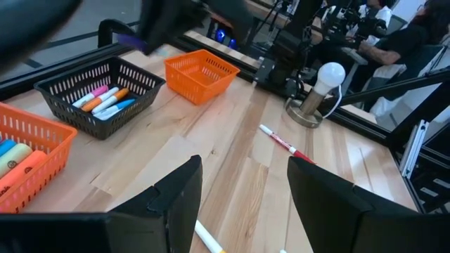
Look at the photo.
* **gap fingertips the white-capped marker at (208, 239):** 19.3 centimeters
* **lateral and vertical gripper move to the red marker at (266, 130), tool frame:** Right 7.2 centimeters, down 11.2 centimeters
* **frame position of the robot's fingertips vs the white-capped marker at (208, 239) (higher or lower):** Higher
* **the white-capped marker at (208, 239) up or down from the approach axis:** Down
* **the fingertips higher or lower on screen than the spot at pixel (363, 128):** Lower
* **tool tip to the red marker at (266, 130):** 38.0 centimeters
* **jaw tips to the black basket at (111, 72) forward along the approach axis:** 32.7 centimeters
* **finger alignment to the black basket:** Left 22.2 centimeters, up 1.0 centimeters
